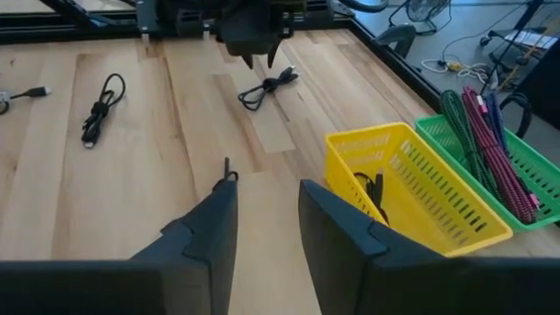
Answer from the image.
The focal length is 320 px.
**Question:** Please state the horizontal and vertical adjustment that aligns the gripper's axis with the yellow basket @ 437,212.
**Answer:** Right 20 cm, then down 14 cm

**Question:** how far is the yellow basket @ 437,212 in front of gripper along the direction its pointing
**Answer:** 19 cm

**Question:** Give the horizontal offset in the image from the fingertips to the green basket @ 538,172.
**Answer:** Right 32 cm

**Question:** Depth to the green basket @ 538,172, please.
**Answer:** 36 cm

